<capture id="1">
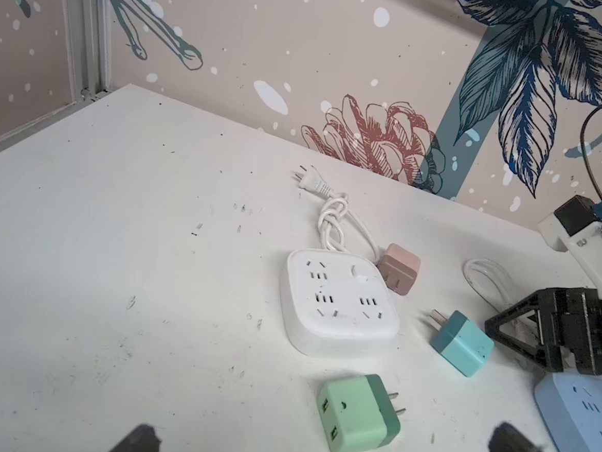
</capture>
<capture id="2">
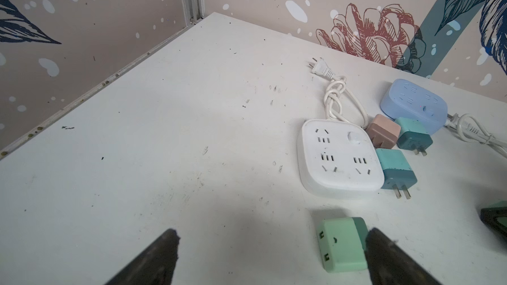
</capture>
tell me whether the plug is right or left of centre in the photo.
right
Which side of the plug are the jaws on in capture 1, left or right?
left
